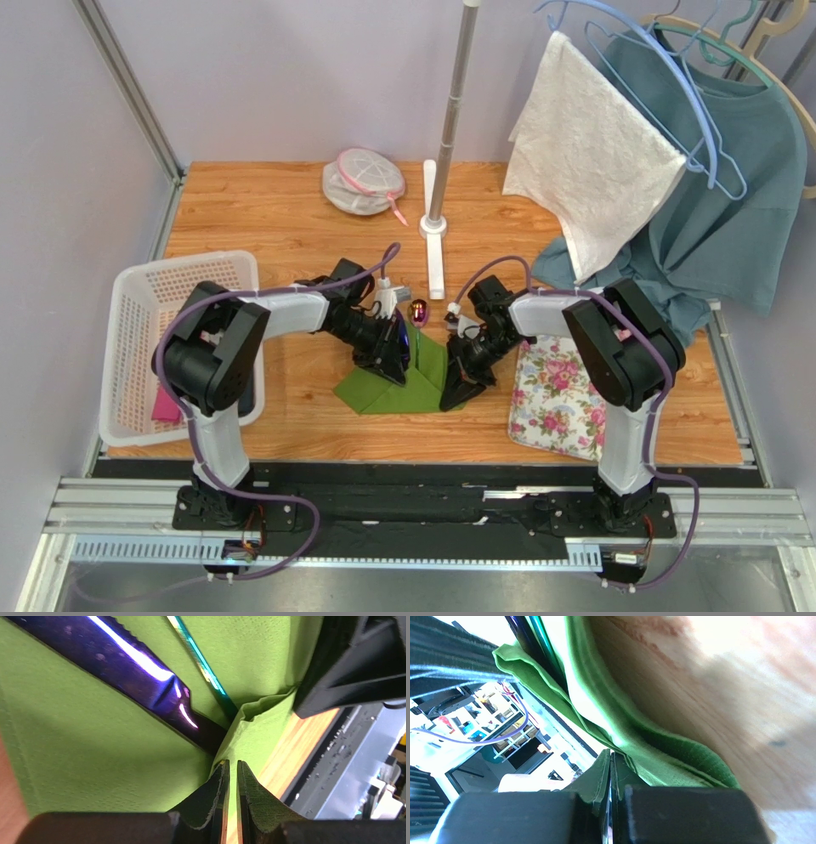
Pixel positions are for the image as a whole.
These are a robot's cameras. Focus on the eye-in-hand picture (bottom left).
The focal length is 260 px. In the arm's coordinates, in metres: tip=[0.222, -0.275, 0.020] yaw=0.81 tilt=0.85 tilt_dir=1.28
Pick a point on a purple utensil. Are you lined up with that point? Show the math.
Purple utensil: at (114, 648)
Where the gripper would land if it went straight down: (215, 756)
Gap right in the image ≈ -0.048 m
Gap up in the image ≈ 0.073 m
Image right, in the arm's axes = (cos(yaw), sin(yaw)) = (cos(0.81), sin(0.81)) = (0.689, 0.724)
Image up, in the arm's axes = (-sin(yaw), cos(yaw)) = (-0.724, 0.689)
Move = gap right · image right + gap up · image up = -0.048 · (0.689, 0.724) + 0.073 · (-0.724, 0.689) = (-0.086, 0.016) m
Goal = tip + move = (0.222, -0.275) + (-0.086, 0.016) = (0.136, -0.259) m
Length of the move = √((-0.086)² + 0.016²) = 0.087 m
Lined up (within 0.02 m)? 0.087 ≥ 0.02, so no
